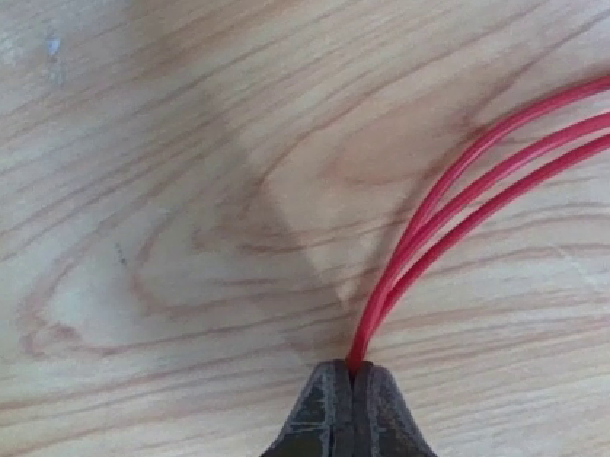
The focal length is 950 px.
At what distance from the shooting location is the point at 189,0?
4.88 inches

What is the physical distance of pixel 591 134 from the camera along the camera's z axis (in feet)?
0.438

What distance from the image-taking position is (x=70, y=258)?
5.64 inches

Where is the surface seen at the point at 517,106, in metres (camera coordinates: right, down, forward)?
(0.030, -0.017, 0.131)

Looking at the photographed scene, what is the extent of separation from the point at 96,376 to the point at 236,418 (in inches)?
0.95

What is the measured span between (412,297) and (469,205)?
0.71 inches

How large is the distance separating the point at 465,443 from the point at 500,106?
6.3cm

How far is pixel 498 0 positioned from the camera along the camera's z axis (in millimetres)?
124

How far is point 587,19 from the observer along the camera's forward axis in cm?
12.5

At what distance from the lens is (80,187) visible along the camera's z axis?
0.137 metres

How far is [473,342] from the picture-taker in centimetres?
15.2

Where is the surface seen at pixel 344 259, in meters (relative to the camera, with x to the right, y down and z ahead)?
(0.006, 0.005, 0.144)

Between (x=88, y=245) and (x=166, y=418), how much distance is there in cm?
3.5

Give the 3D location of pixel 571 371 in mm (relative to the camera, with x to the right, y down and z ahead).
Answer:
(45, 24, 155)

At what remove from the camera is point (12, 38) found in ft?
0.415

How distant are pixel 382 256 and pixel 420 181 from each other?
1.4 centimetres

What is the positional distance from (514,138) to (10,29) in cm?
7.0

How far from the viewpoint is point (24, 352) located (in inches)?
5.99
